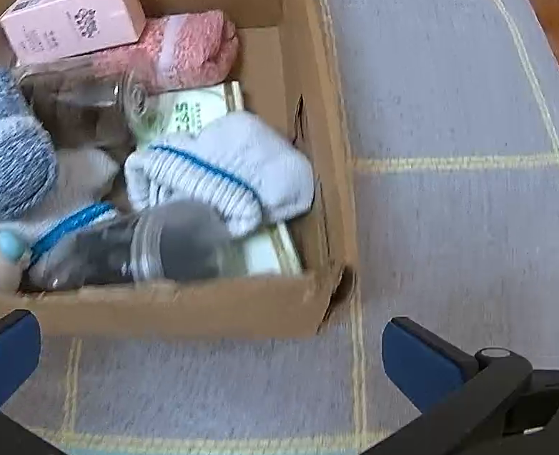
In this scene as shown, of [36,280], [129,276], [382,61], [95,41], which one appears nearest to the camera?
[129,276]

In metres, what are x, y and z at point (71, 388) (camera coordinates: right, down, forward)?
(-0.103, 0.083, 0.245)

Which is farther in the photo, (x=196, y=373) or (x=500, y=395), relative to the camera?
(x=196, y=373)

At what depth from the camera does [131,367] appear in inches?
9.90

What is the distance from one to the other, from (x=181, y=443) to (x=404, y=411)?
4.26 inches

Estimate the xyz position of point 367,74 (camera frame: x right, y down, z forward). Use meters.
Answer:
(0.058, -0.097, 0.327)

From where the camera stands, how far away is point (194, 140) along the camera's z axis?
252 millimetres

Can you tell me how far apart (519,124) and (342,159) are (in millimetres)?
193

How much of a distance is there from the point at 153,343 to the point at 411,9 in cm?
28.2

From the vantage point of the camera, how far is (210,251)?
22.0cm

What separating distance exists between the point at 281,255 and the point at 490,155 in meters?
0.150

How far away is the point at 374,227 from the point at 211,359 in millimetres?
111

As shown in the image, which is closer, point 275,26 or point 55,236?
point 55,236

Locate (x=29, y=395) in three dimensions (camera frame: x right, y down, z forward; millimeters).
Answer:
(-126, 89, 242)

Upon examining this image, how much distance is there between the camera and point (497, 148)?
1.003 feet

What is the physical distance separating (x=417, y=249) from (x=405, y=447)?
22.2 centimetres

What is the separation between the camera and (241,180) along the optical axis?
24.4 centimetres

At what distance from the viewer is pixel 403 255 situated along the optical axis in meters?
0.278

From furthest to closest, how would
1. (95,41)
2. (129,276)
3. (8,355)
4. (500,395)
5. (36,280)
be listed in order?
1. (95,41)
2. (36,280)
3. (129,276)
4. (8,355)
5. (500,395)

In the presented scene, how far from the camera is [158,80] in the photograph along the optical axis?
0.284 meters

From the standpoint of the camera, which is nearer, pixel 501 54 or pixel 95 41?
pixel 95 41

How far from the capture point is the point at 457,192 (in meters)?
0.294

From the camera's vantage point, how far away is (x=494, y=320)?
26.4cm
